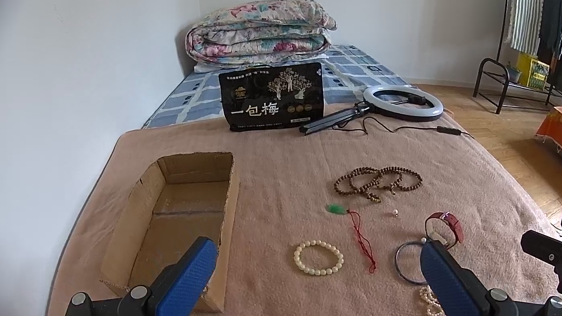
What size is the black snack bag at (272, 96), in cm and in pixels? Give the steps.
True size ≈ 23.5 cm
Edges: (221, 101), (323, 93)
Apparent size = √((323 − 221)² + (101 − 93)²) = 102 px
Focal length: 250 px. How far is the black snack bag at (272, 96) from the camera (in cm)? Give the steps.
Distance = focal length × true size ÷ apparent size = 250 × 23.5 ÷ 102 = 57.6 cm
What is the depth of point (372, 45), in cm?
161.8
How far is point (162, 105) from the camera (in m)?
0.805
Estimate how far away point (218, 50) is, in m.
1.016
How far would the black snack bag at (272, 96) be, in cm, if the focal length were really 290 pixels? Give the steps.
Distance = focal length × true size ÷ apparent size = 290 × 23.5 ÷ 102 = 66.8 cm
